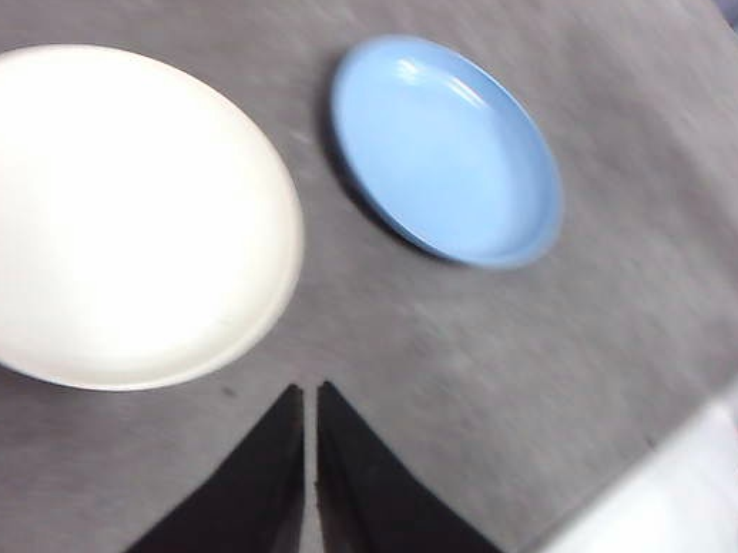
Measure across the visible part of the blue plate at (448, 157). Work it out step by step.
Real size ≈ 20.5 cm
Edges: (347, 55), (543, 252)
Apparent size = √((543 - 347)² + (252 - 55)²) = 278 px
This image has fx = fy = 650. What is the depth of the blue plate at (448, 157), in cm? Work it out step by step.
Depth = focal length × real size / apparent size = 650 × 20.5 / 278 = 47.9 cm
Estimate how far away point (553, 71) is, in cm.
64.5
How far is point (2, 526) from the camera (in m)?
0.275
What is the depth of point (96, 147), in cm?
36.8
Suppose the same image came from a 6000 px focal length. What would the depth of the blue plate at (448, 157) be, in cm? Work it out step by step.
Depth = focal length × real size / apparent size = 6000 × 20.5 / 278 = 442.4 cm
